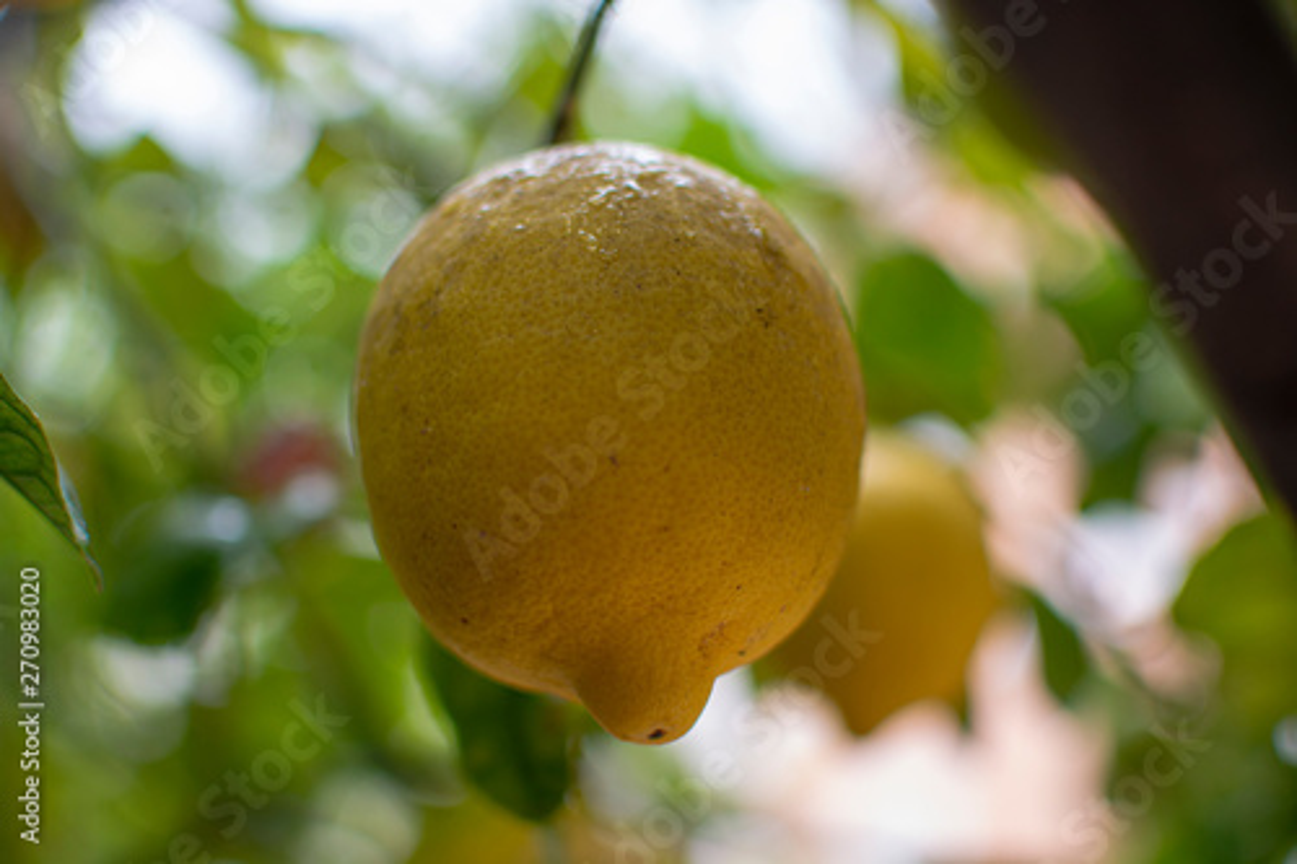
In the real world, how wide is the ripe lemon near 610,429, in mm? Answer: Roughly 68 mm.
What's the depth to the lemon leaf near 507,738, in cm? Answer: Roughly 31 cm.
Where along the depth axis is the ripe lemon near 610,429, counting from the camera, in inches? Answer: Roughly 9 in.
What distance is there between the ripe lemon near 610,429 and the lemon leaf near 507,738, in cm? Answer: Roughly 10 cm.
